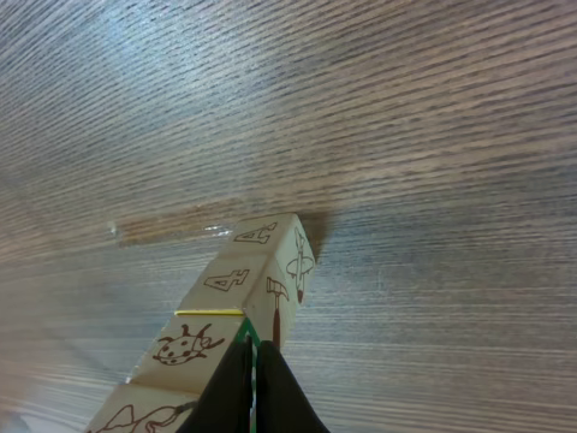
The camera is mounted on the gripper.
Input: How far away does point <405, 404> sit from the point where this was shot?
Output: about 8.6 inches
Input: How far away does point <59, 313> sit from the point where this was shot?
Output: about 11.4 inches
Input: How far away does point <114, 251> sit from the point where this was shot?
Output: about 8.9 inches
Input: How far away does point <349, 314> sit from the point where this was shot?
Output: about 7.7 inches
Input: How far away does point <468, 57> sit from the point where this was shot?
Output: about 4.8 inches
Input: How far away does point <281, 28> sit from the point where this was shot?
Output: about 5.2 inches
